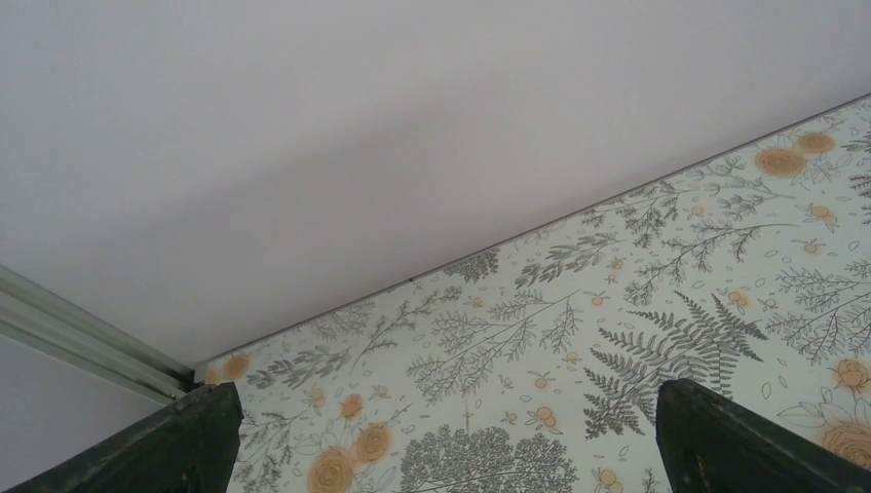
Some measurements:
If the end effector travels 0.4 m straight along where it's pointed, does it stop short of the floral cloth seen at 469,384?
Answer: no
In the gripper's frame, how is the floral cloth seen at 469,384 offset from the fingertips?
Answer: You'd move 2.2 cm right, 19.1 cm down and 21.6 cm forward.
